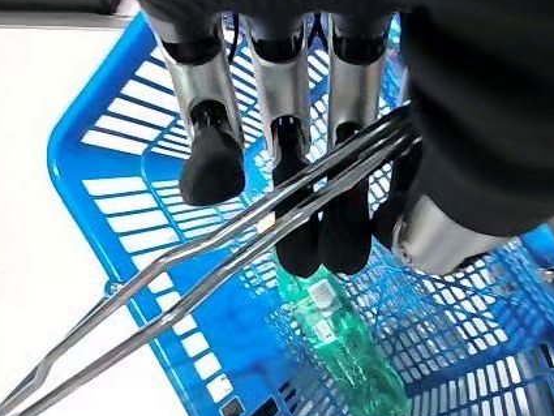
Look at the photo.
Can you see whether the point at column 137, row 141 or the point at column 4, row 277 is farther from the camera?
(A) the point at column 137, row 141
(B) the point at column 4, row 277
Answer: (B) the point at column 4, row 277
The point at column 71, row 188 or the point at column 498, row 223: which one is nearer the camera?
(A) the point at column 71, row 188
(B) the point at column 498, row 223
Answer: (B) the point at column 498, row 223
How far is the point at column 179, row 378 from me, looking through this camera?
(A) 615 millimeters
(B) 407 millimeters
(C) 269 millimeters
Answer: (C) 269 millimeters
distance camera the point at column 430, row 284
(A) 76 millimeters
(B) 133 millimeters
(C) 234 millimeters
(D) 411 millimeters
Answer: (D) 411 millimeters
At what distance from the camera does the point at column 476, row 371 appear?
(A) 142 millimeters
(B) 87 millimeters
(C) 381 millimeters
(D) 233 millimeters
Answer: (C) 381 millimeters
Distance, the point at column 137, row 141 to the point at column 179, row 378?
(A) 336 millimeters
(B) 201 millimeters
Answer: (B) 201 millimeters
